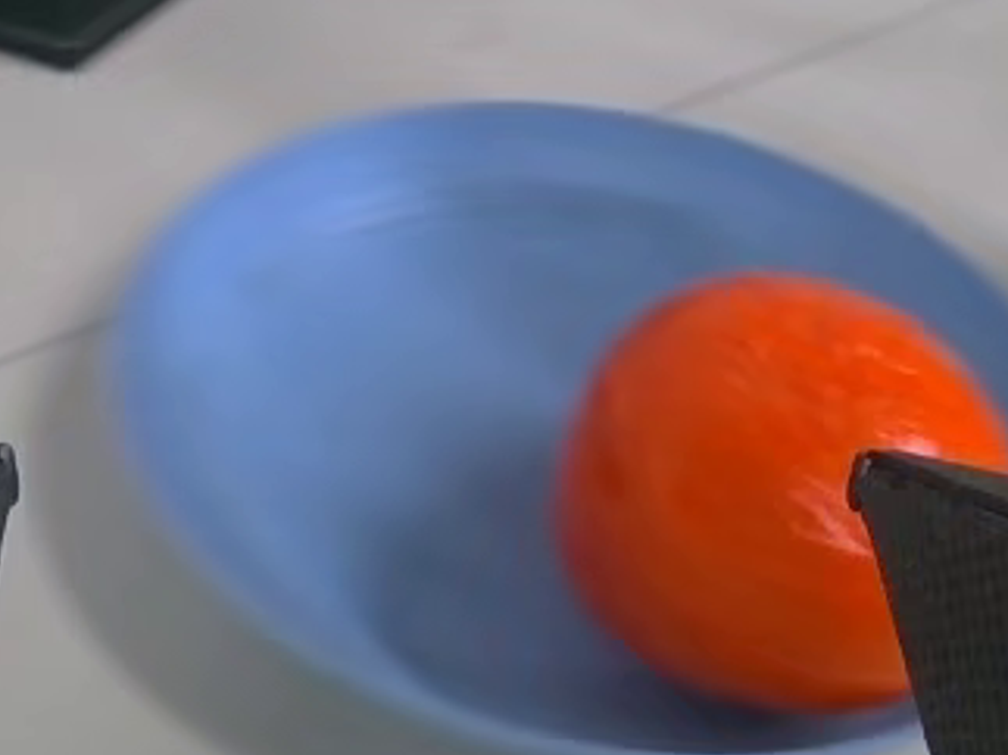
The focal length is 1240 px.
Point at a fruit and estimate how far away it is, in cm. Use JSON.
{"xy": [778, 488], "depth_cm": 17.5}
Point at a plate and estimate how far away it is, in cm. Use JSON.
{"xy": [326, 360], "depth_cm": 26.7}
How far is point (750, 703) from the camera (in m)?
0.190
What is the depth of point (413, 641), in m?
0.212
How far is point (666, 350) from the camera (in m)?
0.194
